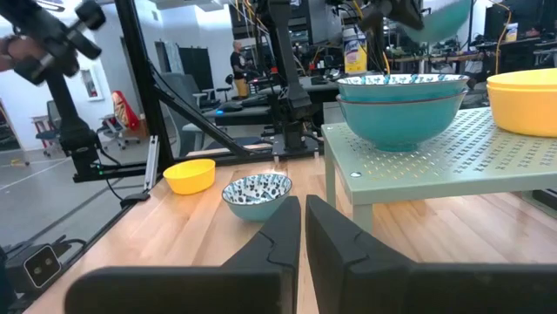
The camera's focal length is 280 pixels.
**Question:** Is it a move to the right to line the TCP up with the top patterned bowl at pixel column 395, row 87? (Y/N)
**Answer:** Y

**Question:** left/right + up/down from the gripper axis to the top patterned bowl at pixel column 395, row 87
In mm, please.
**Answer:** Aligning the claw with the top patterned bowl at pixel column 395, row 87 in the gripper frame takes 86 millimeters to the right and 29 millimeters up.

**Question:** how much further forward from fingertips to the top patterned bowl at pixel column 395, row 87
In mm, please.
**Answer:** The remaining forward travel before the fingers are even with the top patterned bowl at pixel column 395, row 87 is 137 millimeters.

